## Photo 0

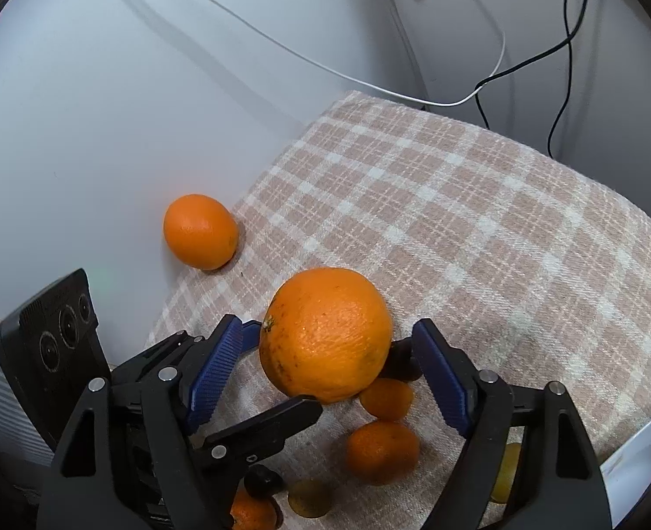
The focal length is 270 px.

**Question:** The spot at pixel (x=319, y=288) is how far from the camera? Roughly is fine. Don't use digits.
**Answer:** Twelve centimetres

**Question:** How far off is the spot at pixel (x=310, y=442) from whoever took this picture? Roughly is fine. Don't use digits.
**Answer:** Fourteen centimetres

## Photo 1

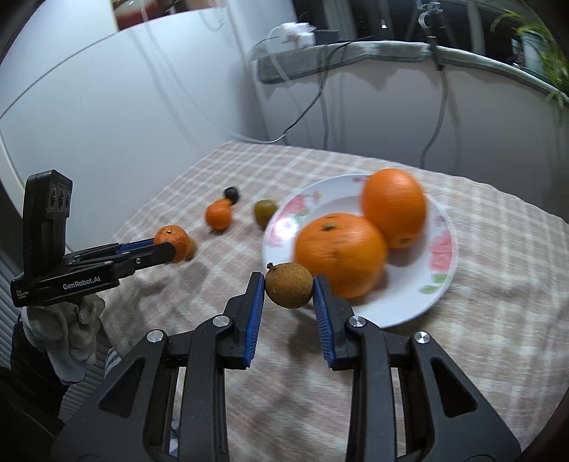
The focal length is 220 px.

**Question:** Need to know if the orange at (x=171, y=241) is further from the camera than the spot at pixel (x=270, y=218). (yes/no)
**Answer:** No

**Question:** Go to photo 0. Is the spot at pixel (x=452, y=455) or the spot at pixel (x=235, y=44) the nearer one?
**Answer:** The spot at pixel (x=452, y=455)

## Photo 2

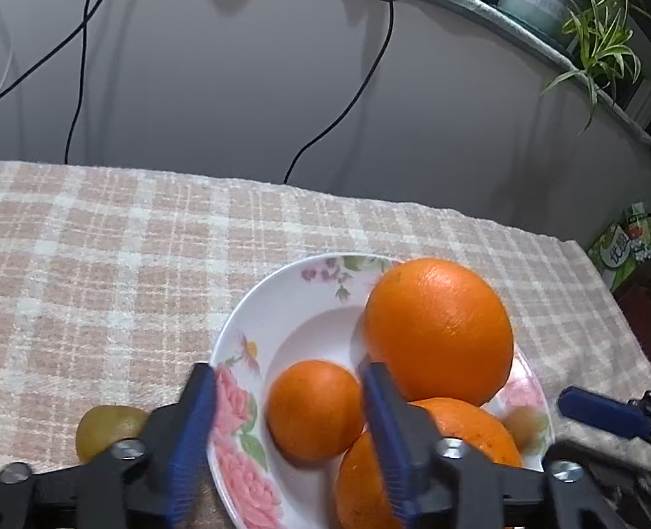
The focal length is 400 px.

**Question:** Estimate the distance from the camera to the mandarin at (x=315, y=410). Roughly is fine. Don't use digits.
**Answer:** Fourteen centimetres

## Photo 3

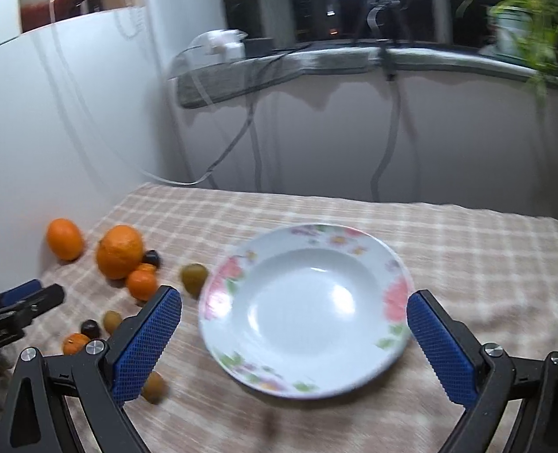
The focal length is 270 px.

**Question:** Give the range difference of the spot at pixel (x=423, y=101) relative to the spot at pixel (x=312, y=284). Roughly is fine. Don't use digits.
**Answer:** Eleven centimetres

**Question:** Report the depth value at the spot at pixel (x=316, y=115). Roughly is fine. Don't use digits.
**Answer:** Forty-seven centimetres

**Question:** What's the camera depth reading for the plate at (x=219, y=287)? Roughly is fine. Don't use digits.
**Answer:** Twenty-four centimetres

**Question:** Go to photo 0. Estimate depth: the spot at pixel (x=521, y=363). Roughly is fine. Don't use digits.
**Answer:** Eleven centimetres

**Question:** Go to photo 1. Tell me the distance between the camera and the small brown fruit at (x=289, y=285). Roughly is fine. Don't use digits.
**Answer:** Eleven centimetres

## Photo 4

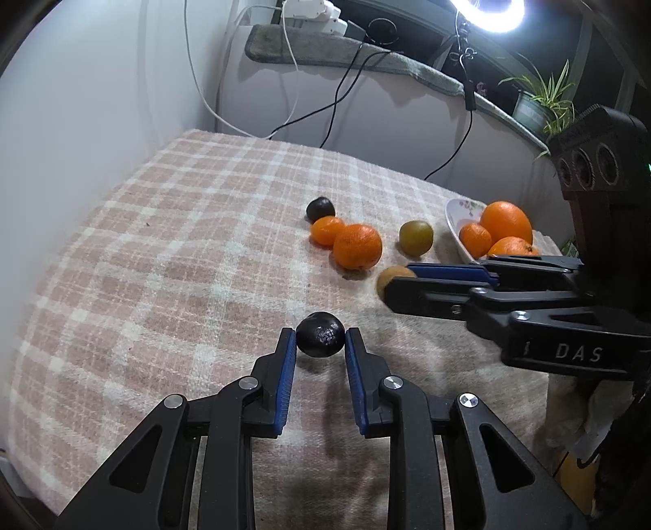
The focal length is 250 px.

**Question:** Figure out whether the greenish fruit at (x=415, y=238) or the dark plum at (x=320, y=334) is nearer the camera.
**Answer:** The dark plum

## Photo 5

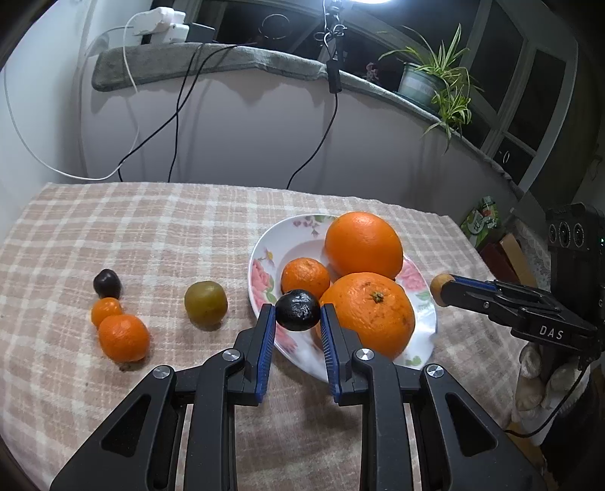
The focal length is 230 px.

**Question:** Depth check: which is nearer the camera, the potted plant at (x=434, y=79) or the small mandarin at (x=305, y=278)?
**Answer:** The small mandarin

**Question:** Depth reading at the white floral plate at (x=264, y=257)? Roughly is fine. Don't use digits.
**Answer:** Nineteen centimetres

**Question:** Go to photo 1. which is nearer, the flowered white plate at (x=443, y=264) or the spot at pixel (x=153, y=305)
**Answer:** The flowered white plate at (x=443, y=264)

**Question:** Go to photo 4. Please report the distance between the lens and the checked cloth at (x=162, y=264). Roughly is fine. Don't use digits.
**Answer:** Fifteen centimetres

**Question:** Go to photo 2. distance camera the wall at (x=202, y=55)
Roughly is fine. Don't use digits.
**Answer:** Thirty-four centimetres

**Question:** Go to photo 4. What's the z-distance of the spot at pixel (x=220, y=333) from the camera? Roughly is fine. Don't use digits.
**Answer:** Thirteen centimetres

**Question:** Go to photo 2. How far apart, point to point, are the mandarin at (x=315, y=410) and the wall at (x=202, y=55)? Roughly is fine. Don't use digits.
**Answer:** Thirty-four centimetres

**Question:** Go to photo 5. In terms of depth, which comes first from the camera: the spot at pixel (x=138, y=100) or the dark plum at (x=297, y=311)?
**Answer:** The dark plum at (x=297, y=311)

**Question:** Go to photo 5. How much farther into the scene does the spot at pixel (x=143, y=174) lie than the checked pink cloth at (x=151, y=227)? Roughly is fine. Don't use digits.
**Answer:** Eighteen centimetres

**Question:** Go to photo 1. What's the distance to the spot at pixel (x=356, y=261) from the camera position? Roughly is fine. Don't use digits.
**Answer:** Fourteen centimetres

